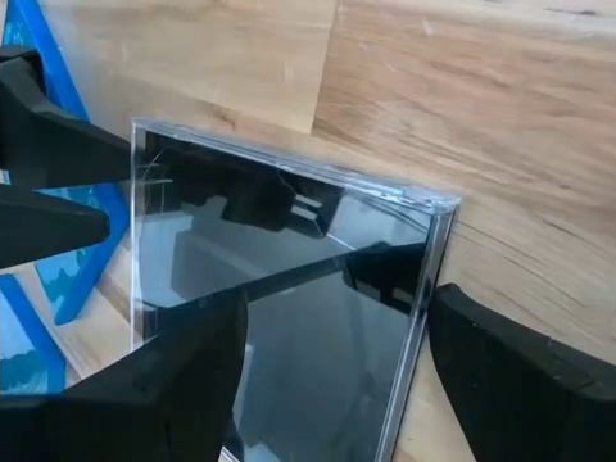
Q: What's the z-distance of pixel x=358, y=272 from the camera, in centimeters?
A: About 11.4 cm
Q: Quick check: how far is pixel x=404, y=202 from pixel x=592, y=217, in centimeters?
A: About 3.9 cm
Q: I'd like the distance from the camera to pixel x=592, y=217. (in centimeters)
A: About 7.8 cm
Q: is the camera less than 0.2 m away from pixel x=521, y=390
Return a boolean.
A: True
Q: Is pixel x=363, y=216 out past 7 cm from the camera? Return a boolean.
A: True
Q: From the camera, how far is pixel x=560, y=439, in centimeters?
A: About 6.1 cm
